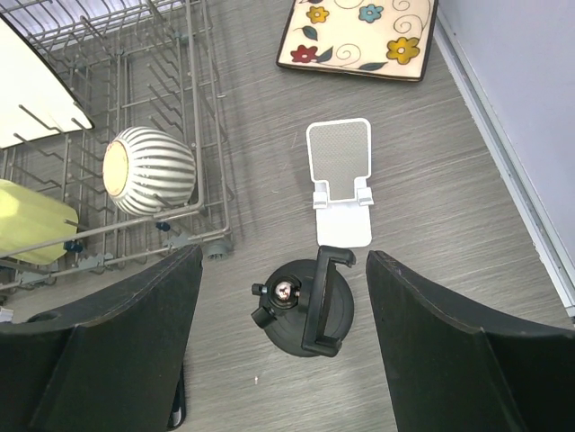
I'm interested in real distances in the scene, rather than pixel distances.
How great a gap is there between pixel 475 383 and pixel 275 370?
37.5 centimetres

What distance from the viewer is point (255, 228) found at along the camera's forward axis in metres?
0.460

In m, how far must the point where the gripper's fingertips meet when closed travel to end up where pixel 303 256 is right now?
0.293

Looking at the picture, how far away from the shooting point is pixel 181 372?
417 mm

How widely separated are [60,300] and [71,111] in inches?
10.12

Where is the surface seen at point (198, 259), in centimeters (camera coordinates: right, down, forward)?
(-3.8, 1.8, 14.6)

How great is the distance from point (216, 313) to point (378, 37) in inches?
17.54

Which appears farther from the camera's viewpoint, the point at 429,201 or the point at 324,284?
the point at 429,201

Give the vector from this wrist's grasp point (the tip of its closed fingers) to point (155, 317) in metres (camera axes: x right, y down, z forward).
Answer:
(-0.035, 0.011, -0.049)

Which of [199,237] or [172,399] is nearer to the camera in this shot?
[172,399]

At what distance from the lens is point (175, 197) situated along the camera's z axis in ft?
1.271

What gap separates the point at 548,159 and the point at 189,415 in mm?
526

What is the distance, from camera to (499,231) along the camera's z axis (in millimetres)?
414

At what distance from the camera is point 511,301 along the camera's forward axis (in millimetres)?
390

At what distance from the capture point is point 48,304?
0.469 metres

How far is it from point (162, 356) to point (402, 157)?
1.370 feet

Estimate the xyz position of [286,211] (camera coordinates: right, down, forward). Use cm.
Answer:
(-0.4, -0.6, 46.1)

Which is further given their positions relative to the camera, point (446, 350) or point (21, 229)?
point (21, 229)

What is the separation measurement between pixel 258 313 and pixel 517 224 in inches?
13.16

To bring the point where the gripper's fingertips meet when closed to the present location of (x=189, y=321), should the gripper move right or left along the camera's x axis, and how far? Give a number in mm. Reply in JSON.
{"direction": "left", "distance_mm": 35}

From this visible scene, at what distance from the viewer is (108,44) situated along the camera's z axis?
0.593 meters

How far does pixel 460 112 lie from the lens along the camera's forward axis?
1.534 ft

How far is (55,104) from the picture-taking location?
1.528ft

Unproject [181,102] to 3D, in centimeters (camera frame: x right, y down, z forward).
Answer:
(-16.0, -17.0, 52.6)

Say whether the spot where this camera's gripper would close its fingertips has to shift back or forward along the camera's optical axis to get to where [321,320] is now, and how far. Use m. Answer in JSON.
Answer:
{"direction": "forward", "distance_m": 0.090}

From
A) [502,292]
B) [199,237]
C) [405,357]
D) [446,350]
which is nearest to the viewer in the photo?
[446,350]

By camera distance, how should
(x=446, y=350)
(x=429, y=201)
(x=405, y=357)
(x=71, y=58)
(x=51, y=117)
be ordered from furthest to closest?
(x=71, y=58)
(x=51, y=117)
(x=429, y=201)
(x=405, y=357)
(x=446, y=350)
